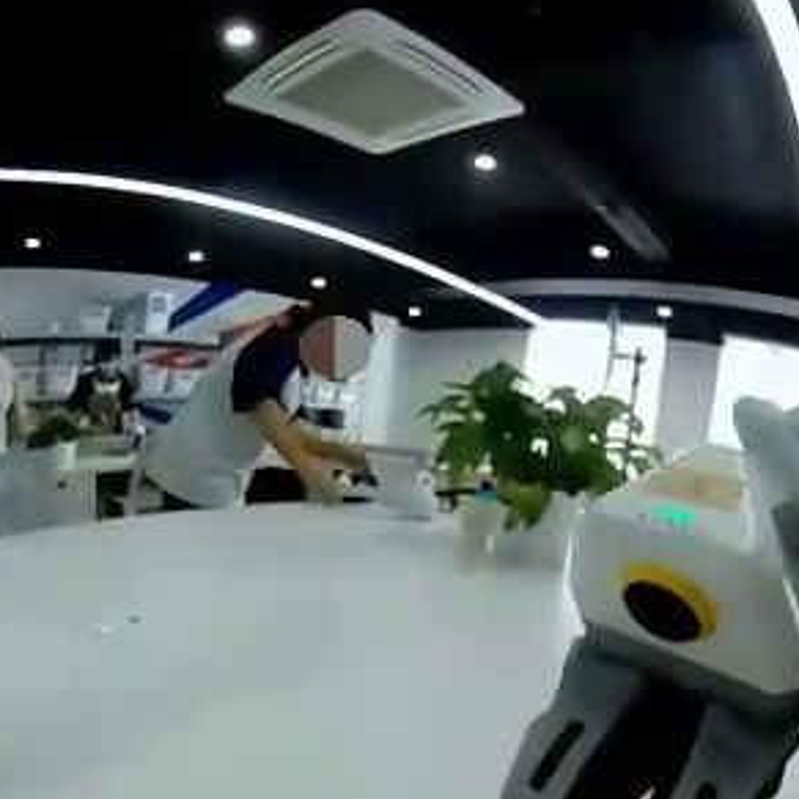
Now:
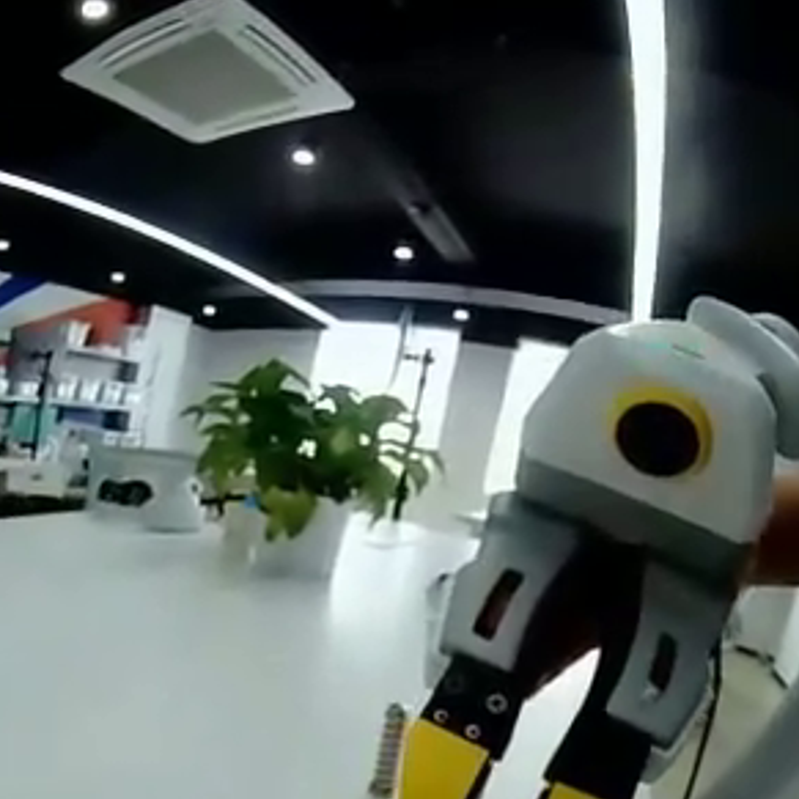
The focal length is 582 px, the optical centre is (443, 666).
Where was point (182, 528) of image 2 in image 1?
[415, 518]
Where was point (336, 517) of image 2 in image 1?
[568, 509]
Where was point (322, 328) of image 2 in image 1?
[530, 327]
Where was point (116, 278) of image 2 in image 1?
[317, 284]
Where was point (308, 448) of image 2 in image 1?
[541, 446]
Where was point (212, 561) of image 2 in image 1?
[451, 548]
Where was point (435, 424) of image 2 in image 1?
[650, 420]
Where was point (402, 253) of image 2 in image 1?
[598, 252]
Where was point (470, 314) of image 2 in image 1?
[674, 310]
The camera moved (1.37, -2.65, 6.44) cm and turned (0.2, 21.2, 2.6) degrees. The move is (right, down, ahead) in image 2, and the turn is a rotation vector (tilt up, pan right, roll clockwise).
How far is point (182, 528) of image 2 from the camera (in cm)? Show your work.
Same point in image 1: (415, 518)
Lens distortion: too large to triangulate
Depth by eye ≈ 110.5 cm
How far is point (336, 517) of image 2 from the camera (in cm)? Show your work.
Same point in image 1: (568, 509)
Lens distortion: small
Corrected for the turn = (568, 509) rotated by (-0.2, -21.2, -2.6) degrees = (343, 512)
Shift in x = 343 - 336 = 7 px, too small to triangulate
Depth by eye ≈ 85.3 cm
